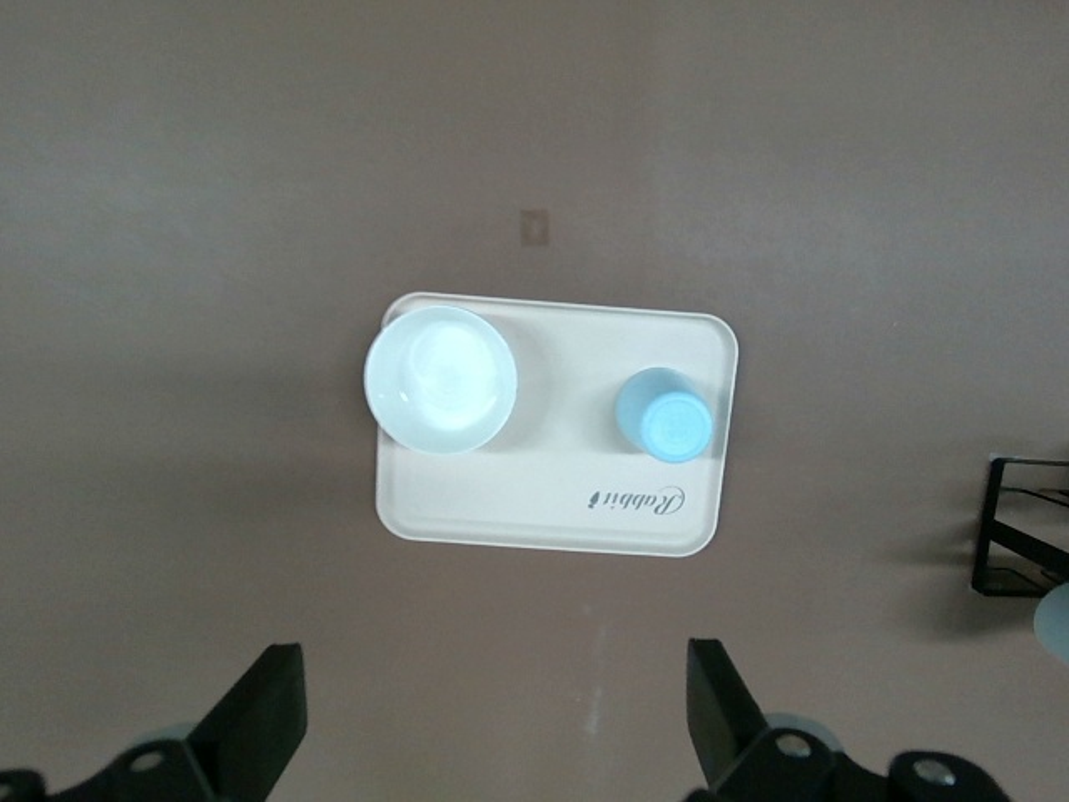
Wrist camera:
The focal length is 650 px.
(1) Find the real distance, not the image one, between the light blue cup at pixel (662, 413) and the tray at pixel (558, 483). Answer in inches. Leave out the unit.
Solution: 5.3
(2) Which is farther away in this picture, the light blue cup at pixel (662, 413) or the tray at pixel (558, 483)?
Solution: tray
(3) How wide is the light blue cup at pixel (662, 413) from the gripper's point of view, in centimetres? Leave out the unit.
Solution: 6.3
